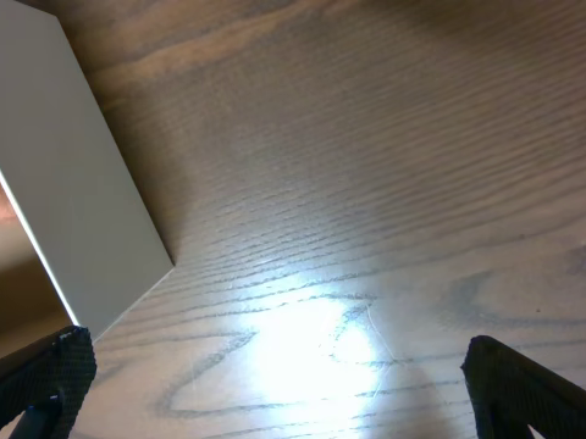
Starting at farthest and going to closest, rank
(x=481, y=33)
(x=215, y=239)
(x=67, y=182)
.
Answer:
(x=215, y=239) → (x=481, y=33) → (x=67, y=182)

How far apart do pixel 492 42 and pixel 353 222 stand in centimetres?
13.0

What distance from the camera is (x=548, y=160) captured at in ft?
0.781

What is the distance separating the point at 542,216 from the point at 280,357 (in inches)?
7.73

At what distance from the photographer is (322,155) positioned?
252mm

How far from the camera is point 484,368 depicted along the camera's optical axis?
0.090m

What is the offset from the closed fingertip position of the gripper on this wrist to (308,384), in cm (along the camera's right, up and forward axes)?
(1.5, -8.7, 19.7)

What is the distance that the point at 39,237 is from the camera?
175 millimetres

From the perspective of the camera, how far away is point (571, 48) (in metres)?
0.223

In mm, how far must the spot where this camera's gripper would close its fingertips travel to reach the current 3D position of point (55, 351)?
48

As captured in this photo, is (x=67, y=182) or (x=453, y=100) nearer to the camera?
(x=67, y=182)

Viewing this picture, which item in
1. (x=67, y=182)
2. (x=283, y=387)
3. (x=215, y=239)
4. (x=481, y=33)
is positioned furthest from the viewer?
(x=283, y=387)

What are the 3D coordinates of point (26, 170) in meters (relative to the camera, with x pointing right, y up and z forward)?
(-0.126, 0.023, 0.181)

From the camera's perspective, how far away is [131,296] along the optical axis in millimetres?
223

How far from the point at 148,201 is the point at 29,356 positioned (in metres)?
0.207

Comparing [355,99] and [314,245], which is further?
[314,245]

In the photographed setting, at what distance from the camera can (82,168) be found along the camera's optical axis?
0.221 metres

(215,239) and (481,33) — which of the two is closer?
(481,33)

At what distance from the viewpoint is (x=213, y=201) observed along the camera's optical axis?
26.7 centimetres

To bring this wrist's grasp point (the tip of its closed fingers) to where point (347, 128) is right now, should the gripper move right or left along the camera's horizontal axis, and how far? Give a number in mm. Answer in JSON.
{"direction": "right", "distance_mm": 38}

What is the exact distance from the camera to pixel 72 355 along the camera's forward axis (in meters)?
0.086

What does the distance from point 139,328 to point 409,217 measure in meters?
0.213

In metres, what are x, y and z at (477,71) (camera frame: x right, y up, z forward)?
(0.106, 0.085, 0.231)

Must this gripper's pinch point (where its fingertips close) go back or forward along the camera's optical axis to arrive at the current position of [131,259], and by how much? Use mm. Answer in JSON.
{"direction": "forward", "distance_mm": 141}

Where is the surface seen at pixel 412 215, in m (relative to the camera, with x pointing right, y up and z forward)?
(0.075, 0.003, 0.255)

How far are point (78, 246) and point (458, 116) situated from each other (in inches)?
8.83

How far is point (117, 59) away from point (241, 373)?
0.237m
